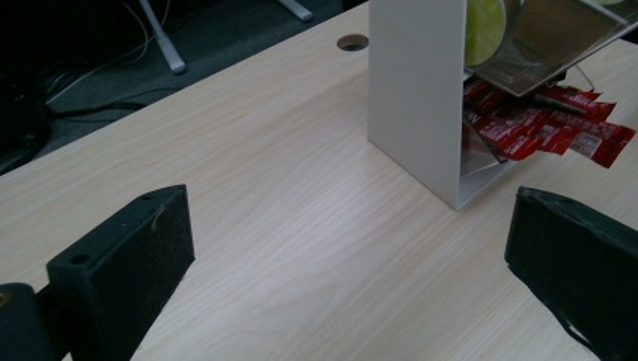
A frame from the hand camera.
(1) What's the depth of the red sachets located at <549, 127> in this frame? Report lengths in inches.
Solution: 9 inches
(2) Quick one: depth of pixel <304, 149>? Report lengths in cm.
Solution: 37 centimeters
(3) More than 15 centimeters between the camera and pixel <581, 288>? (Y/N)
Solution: N
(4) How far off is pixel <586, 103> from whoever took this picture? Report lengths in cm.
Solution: 22 centimeters
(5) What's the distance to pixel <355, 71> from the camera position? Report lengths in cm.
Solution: 45 centimeters
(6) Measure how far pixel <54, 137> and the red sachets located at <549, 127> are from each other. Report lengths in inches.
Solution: 70 inches
